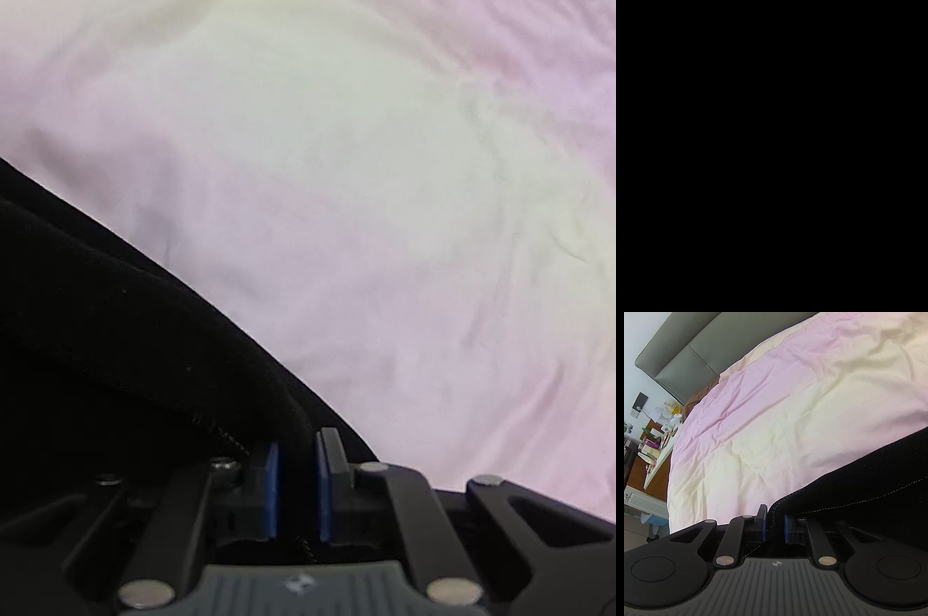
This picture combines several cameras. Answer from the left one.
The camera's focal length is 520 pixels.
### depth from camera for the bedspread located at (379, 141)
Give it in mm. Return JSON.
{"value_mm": 284}

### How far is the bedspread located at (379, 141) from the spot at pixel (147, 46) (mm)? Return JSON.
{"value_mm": 138}

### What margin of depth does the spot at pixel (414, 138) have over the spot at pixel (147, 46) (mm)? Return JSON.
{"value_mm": 54}

